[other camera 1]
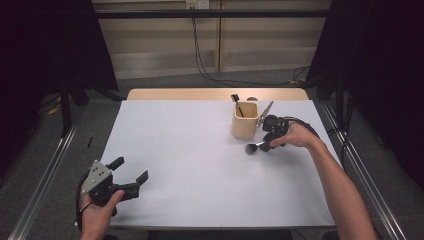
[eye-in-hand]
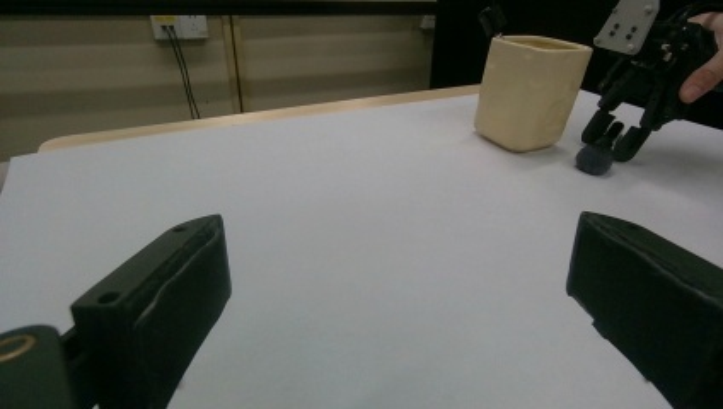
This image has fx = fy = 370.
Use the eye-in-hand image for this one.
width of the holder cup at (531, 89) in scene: 9.8 centimetres
